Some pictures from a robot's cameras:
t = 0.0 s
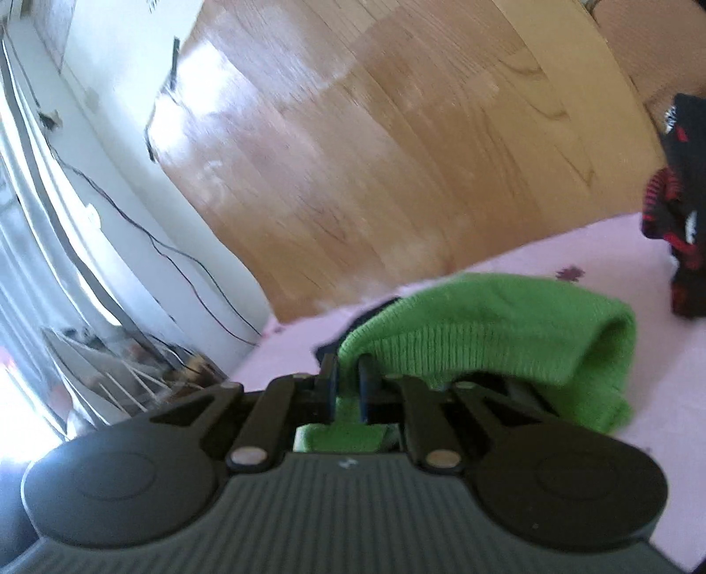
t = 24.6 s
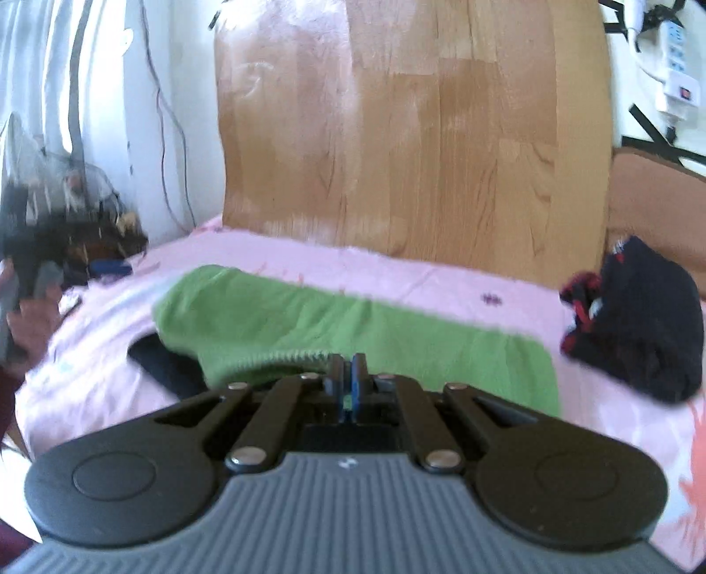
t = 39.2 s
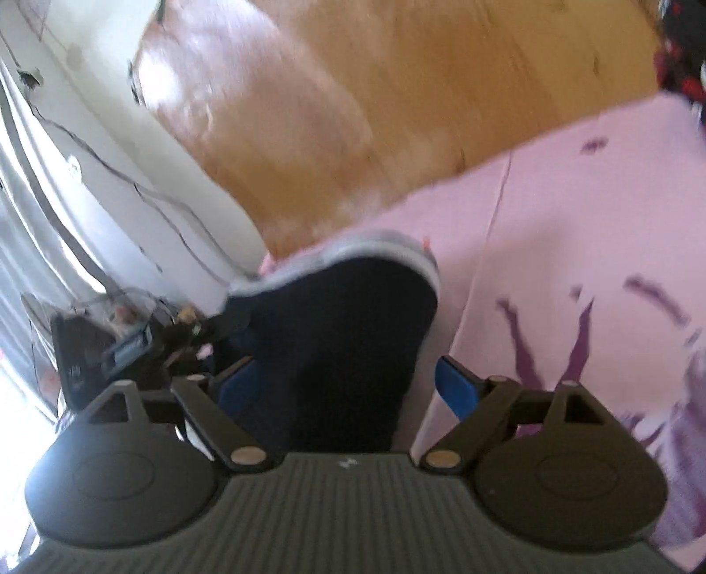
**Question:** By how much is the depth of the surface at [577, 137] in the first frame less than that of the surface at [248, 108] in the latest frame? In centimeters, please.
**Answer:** 18.5

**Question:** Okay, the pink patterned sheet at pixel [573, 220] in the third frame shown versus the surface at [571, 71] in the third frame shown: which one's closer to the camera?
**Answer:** pink patterned sheet at pixel [573, 220] in the third frame shown

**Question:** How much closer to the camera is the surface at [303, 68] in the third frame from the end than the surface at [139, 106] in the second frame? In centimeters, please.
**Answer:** 28.8

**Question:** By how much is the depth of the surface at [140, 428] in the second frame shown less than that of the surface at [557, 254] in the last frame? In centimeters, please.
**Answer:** 13.1

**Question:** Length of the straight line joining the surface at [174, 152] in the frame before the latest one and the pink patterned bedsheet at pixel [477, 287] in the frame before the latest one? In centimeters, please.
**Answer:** 82.5

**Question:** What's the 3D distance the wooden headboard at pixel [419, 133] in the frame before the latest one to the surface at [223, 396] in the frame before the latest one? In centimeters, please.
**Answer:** 51.6

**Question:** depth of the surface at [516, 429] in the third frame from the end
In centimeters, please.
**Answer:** 6.3

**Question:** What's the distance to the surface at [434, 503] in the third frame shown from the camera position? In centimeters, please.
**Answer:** 4.6

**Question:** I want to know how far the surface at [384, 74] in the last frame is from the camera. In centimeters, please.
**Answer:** 35.6

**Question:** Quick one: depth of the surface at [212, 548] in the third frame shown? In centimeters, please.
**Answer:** 3.6

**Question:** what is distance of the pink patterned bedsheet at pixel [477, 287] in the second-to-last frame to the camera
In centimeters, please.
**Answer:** 47.8

